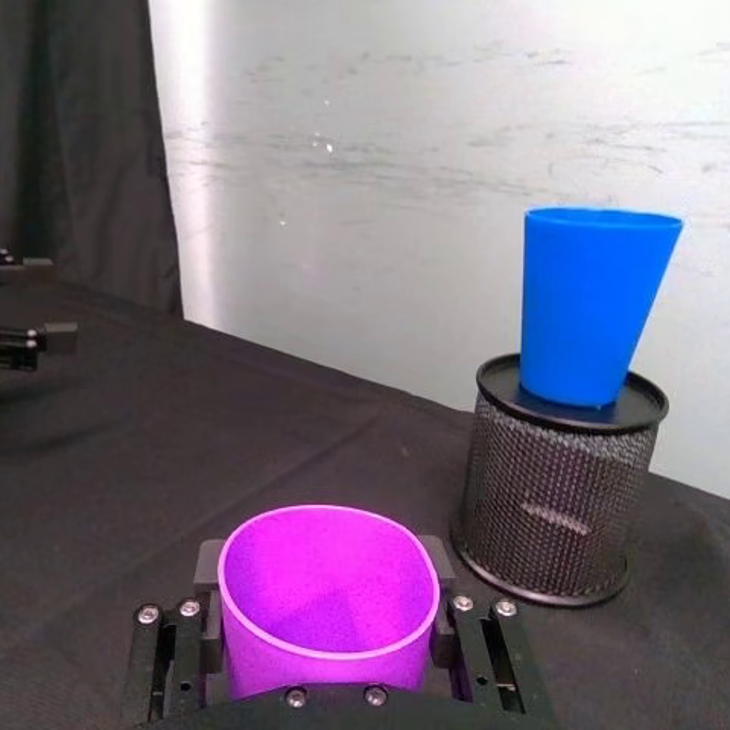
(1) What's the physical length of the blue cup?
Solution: 9.5 centimeters
